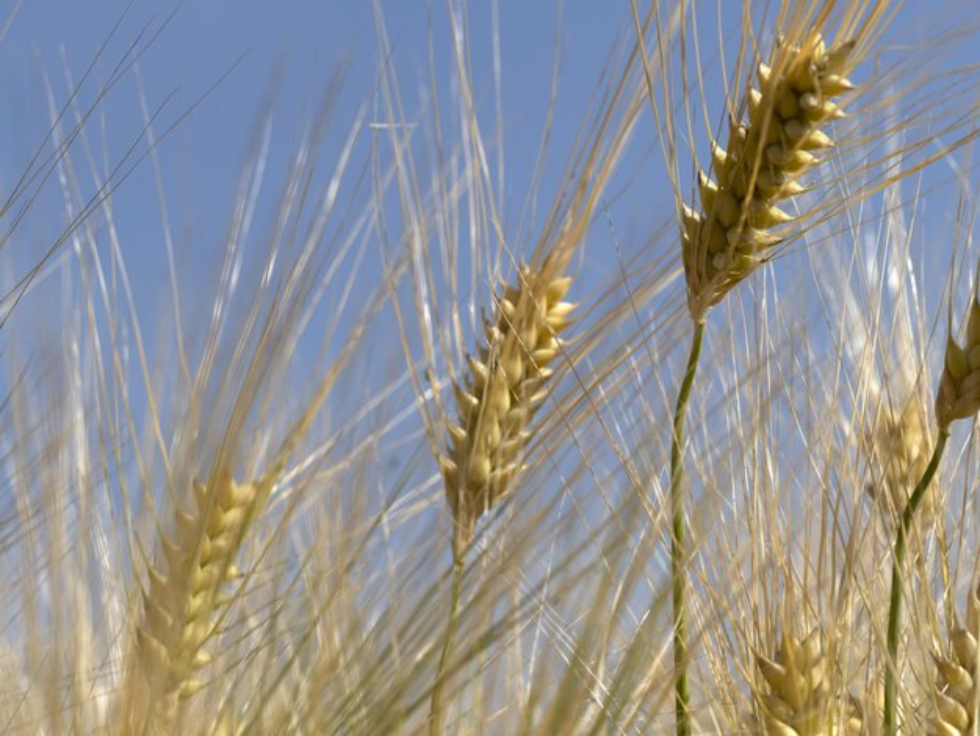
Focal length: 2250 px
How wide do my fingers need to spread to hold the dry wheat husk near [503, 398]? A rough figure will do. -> Around 2 centimeters, I'd say.
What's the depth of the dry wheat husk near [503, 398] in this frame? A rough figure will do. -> Maybe 48 centimeters.
